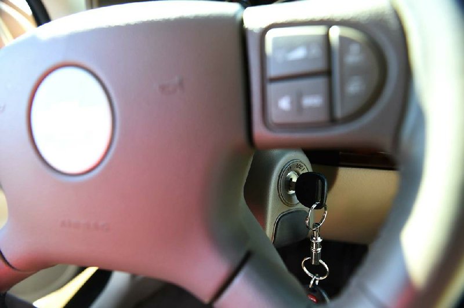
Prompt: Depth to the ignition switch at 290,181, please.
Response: 0.634 meters.

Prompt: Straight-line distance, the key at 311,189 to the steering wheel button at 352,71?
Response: 0.201 meters.

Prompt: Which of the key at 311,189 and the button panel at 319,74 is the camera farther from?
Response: The key.

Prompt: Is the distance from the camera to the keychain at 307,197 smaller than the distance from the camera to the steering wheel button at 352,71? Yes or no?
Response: No.

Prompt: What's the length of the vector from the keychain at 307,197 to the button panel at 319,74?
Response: 0.204 meters.

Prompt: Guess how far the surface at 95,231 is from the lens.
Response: 0.483 meters.

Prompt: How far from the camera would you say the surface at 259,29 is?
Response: 0.443 meters.

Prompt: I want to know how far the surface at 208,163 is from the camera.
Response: 0.455 meters.

